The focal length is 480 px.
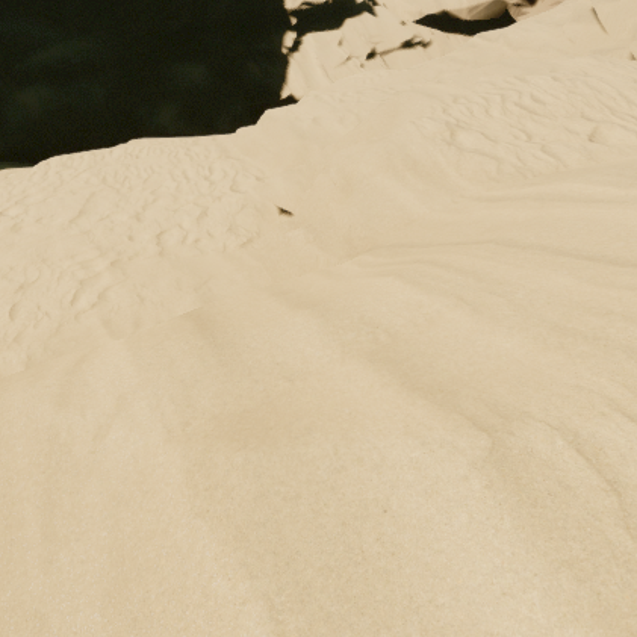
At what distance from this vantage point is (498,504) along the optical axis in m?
1.79

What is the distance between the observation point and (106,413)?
2572 mm

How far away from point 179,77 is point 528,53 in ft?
37.8

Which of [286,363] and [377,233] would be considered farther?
[377,233]

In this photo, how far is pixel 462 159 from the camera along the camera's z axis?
6081mm

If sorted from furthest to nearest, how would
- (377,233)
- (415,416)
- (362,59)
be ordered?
(362,59) → (377,233) → (415,416)

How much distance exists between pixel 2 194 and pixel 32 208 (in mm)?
1601

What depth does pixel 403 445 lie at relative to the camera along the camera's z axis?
194cm

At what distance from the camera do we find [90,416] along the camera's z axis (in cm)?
257

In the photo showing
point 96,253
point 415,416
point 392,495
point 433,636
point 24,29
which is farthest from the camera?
point 24,29

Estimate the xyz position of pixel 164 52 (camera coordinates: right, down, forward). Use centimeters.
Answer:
(-576, -983, 1758)

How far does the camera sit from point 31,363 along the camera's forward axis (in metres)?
5.27

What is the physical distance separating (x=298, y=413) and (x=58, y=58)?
1795 centimetres

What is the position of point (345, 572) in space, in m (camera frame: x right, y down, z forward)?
(0.09, 0.89, 1.69)

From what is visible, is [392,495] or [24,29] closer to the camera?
[392,495]

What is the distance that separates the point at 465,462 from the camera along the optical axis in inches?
74.1

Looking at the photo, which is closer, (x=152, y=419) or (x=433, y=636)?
(x=433, y=636)

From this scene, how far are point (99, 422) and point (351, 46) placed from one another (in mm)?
20027

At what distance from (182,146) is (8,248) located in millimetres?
6796

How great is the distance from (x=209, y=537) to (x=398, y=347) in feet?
4.51

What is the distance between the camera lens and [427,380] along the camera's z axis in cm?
239

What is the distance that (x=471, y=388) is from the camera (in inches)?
89.2

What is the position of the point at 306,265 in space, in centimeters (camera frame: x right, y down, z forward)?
(-17, -61, 573)
